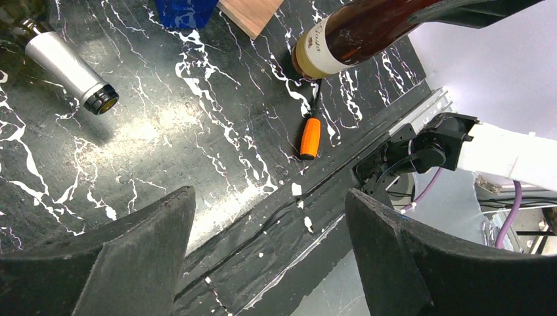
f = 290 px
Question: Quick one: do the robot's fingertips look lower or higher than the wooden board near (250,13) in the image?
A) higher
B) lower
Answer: B

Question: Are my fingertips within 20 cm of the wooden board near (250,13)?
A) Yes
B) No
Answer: B

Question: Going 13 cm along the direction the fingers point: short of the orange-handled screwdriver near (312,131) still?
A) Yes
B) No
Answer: A

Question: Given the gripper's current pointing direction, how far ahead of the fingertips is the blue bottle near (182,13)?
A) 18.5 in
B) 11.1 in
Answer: B

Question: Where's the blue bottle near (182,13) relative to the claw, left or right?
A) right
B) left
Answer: B

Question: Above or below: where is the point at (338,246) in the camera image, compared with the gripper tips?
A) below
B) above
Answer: A

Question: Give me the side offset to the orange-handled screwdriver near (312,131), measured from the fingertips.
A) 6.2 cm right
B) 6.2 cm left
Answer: A

